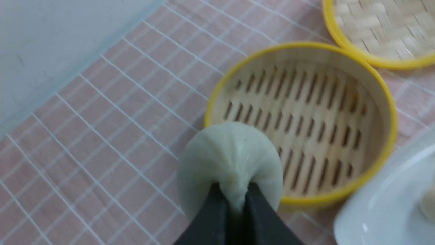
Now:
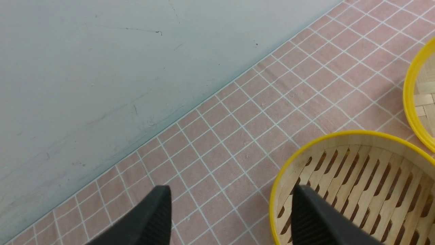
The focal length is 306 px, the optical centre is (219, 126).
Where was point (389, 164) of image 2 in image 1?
[316, 73]
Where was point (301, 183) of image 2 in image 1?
[233, 107]
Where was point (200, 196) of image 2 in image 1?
[122, 145]
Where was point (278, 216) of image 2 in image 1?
hidden
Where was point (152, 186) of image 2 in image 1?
[60, 147]
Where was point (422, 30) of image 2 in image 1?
out of view
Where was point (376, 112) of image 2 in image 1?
[296, 32]
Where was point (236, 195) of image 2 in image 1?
[164, 135]
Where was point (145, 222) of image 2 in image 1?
on the gripper
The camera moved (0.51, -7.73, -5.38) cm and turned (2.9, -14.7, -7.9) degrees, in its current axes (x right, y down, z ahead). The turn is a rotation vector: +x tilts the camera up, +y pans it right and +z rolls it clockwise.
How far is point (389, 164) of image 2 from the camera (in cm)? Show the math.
Same point in image 1: (316, 73)
Lens distortion: small
With the camera's turn undone = (316, 73) rotated by (-2.9, 14.7, 7.9) degrees = (418, 104)
Shift in y = 104 - 164 = -60 px
Pixels from centre = 104 - 126 = -22 px
Depth = (focal length * move down - pixels from centre * move ahead) / shift = (306 * (-7.73) - (-22) * (-5.38)) / (-60) = (-2365.38 - 118.36) / (-60) = -2483.74 / (-60) = 41.4 cm
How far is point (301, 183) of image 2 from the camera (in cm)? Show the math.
Same point in image 1: (233, 107)
Lens distortion: small
With the camera's turn undone = (233, 107) rotated by (-2.9, 14.7, 7.9) degrees = (316, 130)
Shift in y = 130 - 183 = -53 px
Pixels from centre = 130 - 126 = 4 px
Depth = (focal length * move down - pixels from centre * move ahead) / shift = (306 * (-7.73) - 4 * (-5.38)) / (-53) = (-2365.38 - (-21.52)) / (-53) = -2343.86 / (-53) = 44.2 cm
